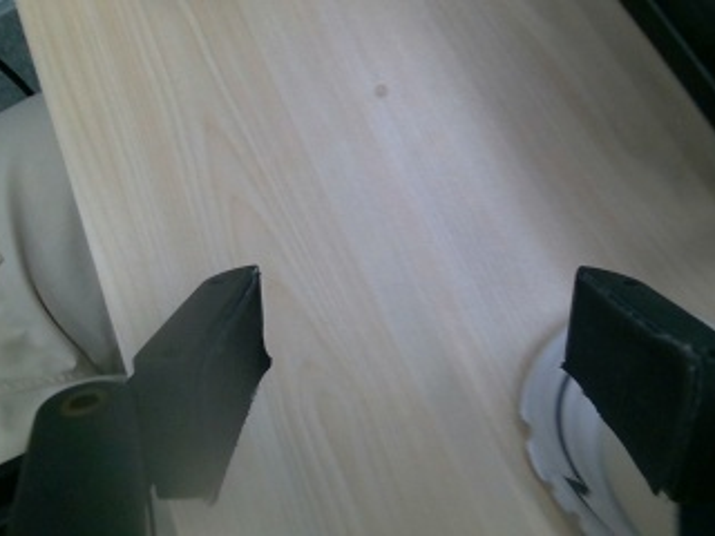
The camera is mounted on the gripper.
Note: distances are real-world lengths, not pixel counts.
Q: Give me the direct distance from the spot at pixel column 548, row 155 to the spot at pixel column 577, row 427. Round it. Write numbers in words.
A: Four inches
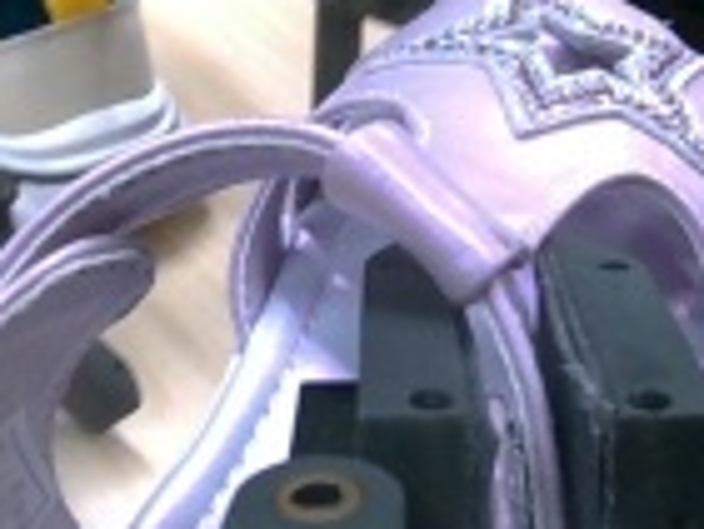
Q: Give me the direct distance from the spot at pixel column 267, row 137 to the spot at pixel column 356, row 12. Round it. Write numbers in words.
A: Eight inches
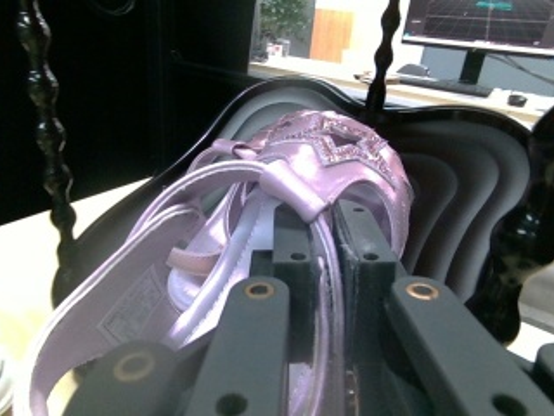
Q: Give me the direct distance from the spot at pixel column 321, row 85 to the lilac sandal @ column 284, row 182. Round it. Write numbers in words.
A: Eleven inches
